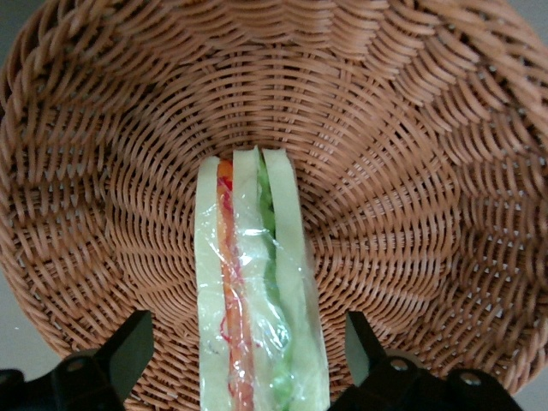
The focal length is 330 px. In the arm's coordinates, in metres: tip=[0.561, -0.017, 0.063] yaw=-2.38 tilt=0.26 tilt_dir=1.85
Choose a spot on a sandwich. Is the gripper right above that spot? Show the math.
Sandwich: pixel (257, 292)
Going straight down, the gripper lands at: (251, 316)
Gap right in the image ≈ 0.006 m
Gap up in the image ≈ 0.026 m
Image right, in the arm's axes = (cos(yaw), sin(yaw)) = (cos(-2.38), sin(-2.38)) = (-0.724, -0.690)
Image up, in the arm's axes = (-sin(yaw), cos(yaw)) = (0.690, -0.724)
Move = gap right · image right + gap up · image up = 0.006 · (-0.724, -0.690) + 0.026 · (0.690, -0.724) = (0.014, -0.023) m
Target = tip + move = (0.561, -0.017) + (0.014, -0.023) = (0.575, -0.040) m
Length of the move = √(0.014² + (-0.023)²) = 0.027 m
Lined up (within 0.02 m)? 0.027 ≥ 0.02, so no
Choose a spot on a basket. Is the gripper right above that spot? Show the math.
Basket: pixel (411, 170)
Going straight down, the gripper lands at: (251, 316)
Gap right in the image ≈ 0.078 m
Gap up in the image ≈ 0.063 m
Image right, in the arm's axes = (cos(yaw), sin(yaw)) = (cos(-2.38), sin(-2.38)) = (-0.724, -0.690)
Image up, in the arm's axes = (-sin(yaw), cos(yaw)) = (0.690, -0.724)
Move = gap right · image right + gap up · image up = 0.078 · (-0.724, -0.690) + 0.063 · (0.690, -0.724) = (-0.013, -0.099) m
Target = tip + move = (0.561, -0.017) + (-0.013, -0.099) = (0.548, -0.116) m
Length of the move = √((-0.013)² + (-0.099)²) = 0.100 m
Lined up (within 0.02 m)? 0.100 ≥ 0.02, so no
